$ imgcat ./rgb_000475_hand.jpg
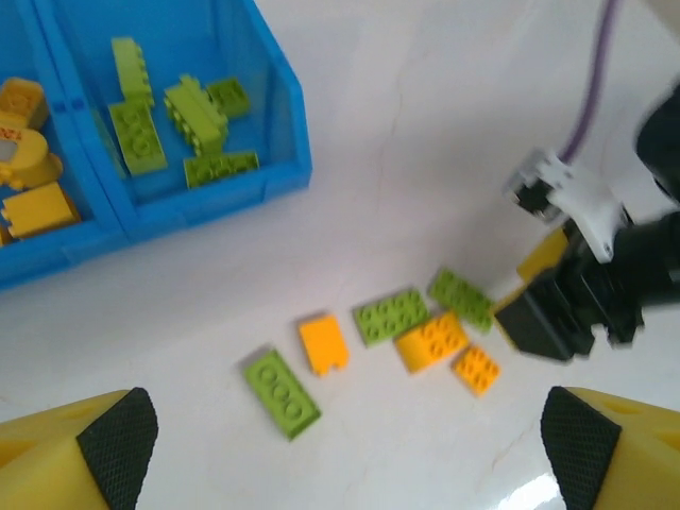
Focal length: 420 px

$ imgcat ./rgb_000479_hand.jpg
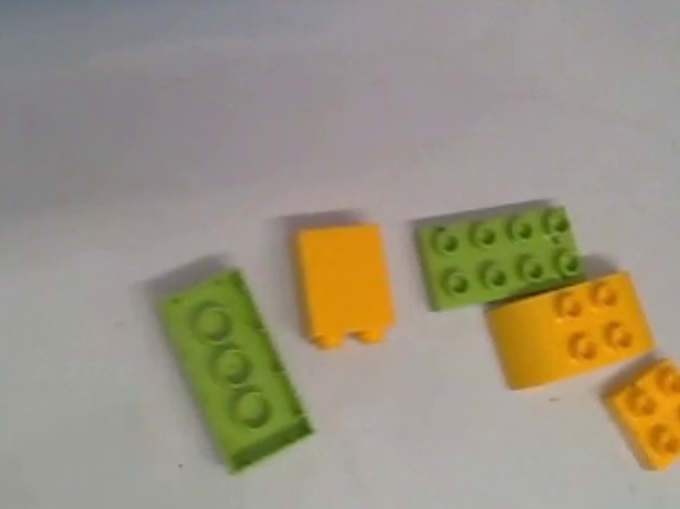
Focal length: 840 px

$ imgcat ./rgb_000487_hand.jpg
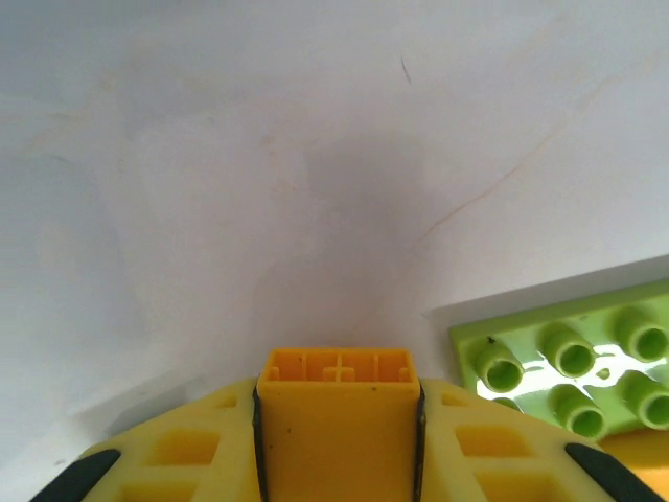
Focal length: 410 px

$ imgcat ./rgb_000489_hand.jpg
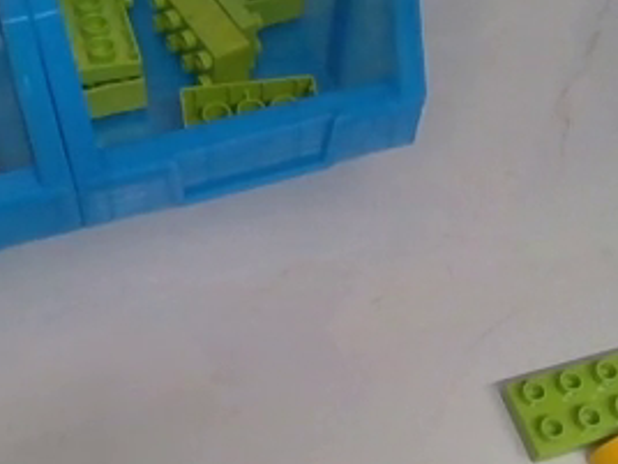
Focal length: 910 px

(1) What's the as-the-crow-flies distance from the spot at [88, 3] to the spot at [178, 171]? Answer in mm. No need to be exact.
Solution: approximately 127 mm
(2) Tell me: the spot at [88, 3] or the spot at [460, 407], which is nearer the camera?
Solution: the spot at [460, 407]
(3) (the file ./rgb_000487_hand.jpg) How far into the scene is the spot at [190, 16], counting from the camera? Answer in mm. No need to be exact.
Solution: approximately 96 mm
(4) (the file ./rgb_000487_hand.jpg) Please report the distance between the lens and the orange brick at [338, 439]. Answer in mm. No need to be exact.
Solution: approximately 77 mm
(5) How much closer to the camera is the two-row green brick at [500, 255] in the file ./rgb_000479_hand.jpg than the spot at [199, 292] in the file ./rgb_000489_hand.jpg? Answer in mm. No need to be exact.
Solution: 65 mm
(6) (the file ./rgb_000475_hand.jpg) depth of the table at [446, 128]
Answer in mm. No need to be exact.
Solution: approximately 466 mm
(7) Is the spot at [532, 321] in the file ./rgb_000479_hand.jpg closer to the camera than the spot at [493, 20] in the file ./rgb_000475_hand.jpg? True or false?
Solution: true
